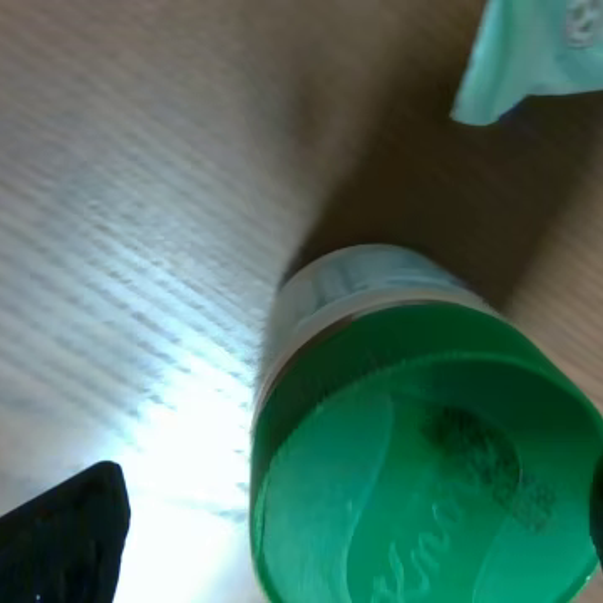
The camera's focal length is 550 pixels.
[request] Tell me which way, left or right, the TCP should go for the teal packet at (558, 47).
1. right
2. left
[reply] 1
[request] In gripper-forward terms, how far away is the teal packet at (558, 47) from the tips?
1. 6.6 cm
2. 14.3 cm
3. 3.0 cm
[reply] 1
